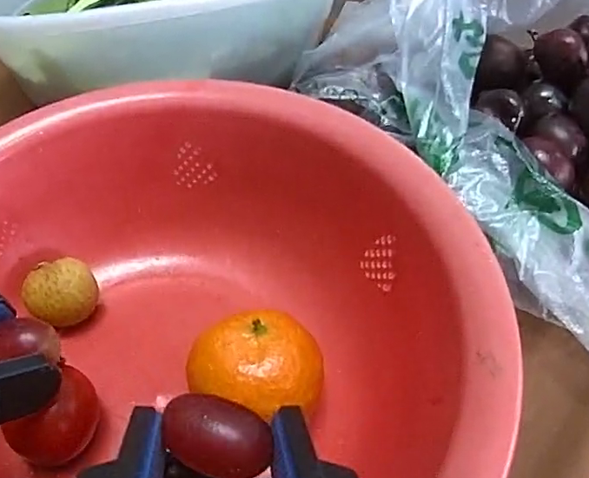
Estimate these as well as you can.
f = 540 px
Prompt: Measure how much further back pixel 261,121 is relative to the darker red grape seen at 217,439. (in inches) Reply in plain English.
Response: I'd say 2.7 inches.

Prompt: By what amount is pixel 360,43 deeper than pixel 2,258 in inches? Reply in plain English.
Response: Approximately 1.8 inches.

Prompt: What is the depth value of pixel 269,353 in inches? Reply in plain English.
Response: The camera is 5.3 inches from pixel 269,353.

Prompt: the camera and pixel 381,310 more than 3 inches apart?
Response: Yep

Prompt: what depth is pixel 267,153 at
(in inches) Reply in plain English.
Response: That's 6.7 inches.

Prompt: How far is pixel 2,258 away from the darker red grape seen at 217,439 in inches? Reply in plain English.
Response: Close to 4.2 inches.

Prompt: Can you tell how far pixel 537,447 is from the camera in inches? Reply in plain English.
Response: It's roughly 5.8 inches from the lens.

